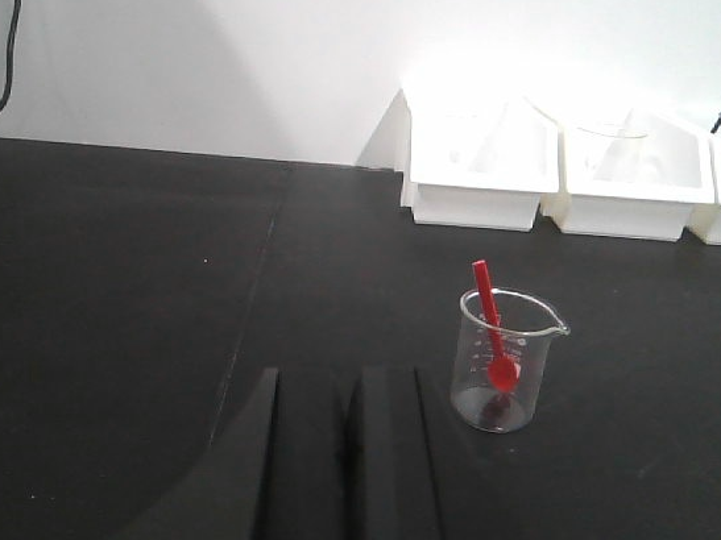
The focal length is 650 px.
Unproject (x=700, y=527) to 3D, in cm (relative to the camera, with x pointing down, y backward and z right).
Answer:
(13.2, -34.6, 17.4)

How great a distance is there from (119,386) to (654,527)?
12.19 inches

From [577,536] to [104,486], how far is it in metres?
0.24

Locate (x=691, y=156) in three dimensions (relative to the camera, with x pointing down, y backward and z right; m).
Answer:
(-0.122, -0.703, 0.351)

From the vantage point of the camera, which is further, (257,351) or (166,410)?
(257,351)

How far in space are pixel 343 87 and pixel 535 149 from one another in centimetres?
27.5

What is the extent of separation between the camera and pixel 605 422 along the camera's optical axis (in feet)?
1.38

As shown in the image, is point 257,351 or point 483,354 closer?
point 483,354

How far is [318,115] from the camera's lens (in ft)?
2.81

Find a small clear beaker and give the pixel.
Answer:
[510,376]

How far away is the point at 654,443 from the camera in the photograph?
1.326 feet

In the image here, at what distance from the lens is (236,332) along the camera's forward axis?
0.47 meters

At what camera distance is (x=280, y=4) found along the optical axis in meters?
0.80

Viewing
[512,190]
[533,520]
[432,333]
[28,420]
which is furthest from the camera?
[512,190]

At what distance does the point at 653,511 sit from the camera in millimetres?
352

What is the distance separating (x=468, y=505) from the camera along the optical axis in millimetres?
82

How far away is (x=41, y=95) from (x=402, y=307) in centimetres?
59.8

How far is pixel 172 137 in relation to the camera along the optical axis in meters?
0.86
